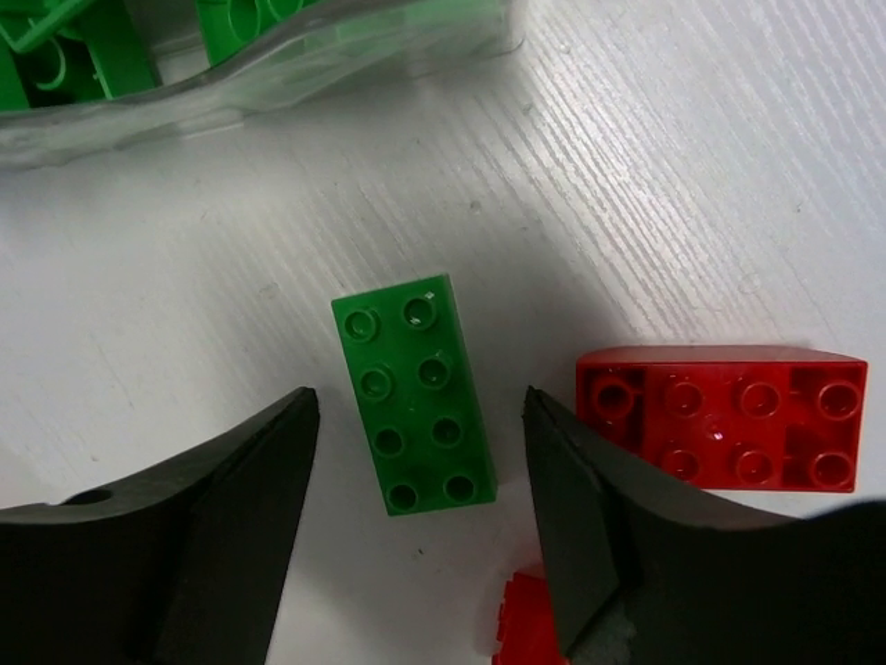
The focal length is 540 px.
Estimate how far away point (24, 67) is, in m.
0.125
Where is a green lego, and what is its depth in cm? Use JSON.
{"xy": [417, 395], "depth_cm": 14.0}
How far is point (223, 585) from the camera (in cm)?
8.9
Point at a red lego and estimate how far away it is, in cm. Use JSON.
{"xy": [720, 416], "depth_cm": 12.4}
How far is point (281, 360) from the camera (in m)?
0.160
